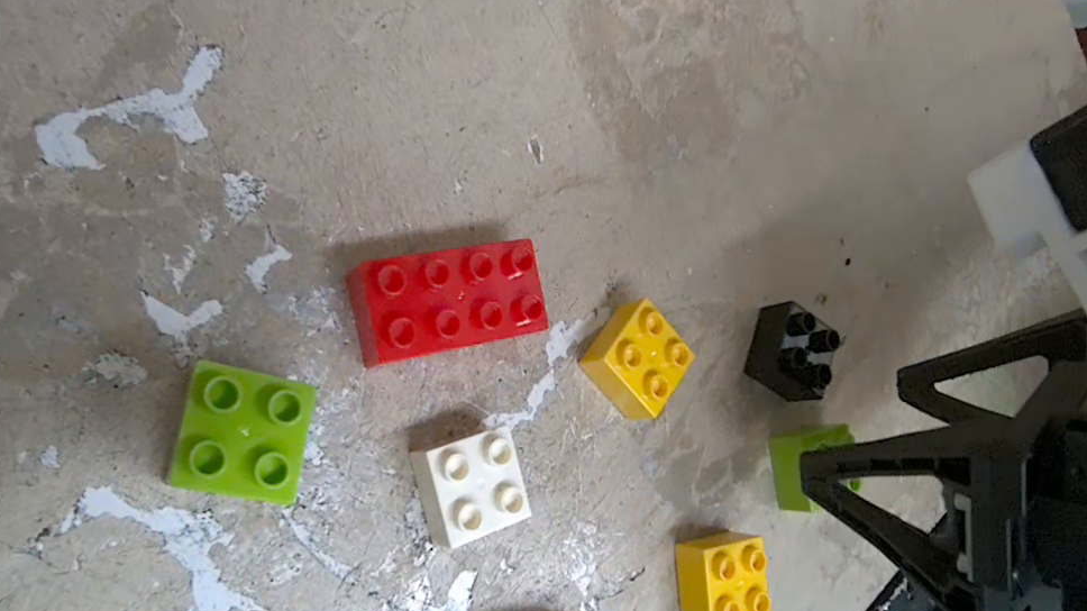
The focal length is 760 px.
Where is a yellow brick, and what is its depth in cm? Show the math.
Location: (638, 357)
Endpoints: (605, 325), (671, 395)
Size in pixels = √((671 − 605)² + (395 − 325)²) = 96 px
Physical size ≈ 3.6 cm
Depth = focal length × physical size / size in pixels = 760 × 3.6 / 96 = 28.5 cm
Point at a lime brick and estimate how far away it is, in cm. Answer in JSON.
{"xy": [248, 413], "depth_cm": 20.3}
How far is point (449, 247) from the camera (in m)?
0.28
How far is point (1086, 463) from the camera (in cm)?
21.7
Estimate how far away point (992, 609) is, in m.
0.24
